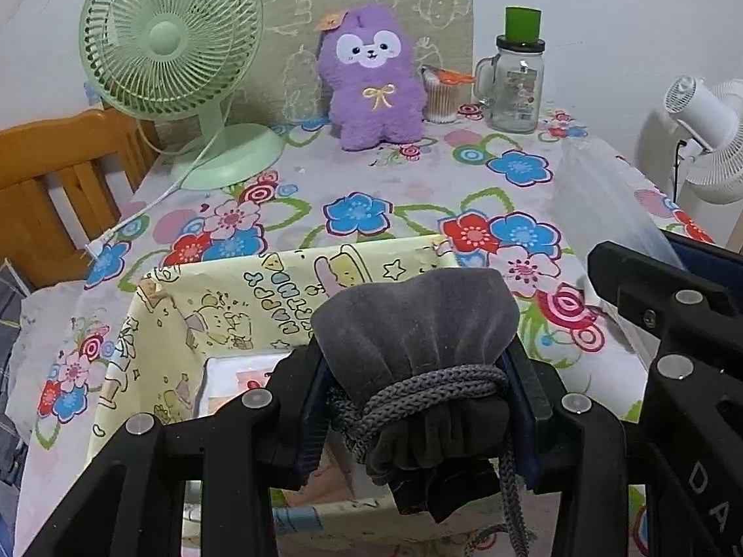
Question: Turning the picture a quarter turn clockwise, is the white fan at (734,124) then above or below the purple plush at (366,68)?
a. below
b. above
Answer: a. below

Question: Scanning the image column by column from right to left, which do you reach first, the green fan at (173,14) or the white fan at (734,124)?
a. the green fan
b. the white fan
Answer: b. the white fan

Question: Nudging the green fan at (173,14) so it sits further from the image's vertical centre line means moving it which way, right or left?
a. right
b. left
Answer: b. left

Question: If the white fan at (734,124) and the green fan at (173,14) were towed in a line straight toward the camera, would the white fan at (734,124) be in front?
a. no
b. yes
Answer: a. no

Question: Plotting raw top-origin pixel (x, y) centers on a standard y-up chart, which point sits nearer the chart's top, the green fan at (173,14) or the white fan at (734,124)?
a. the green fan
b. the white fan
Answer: b. the white fan

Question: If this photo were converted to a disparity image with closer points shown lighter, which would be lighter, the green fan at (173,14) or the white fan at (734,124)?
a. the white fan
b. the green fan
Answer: b. the green fan

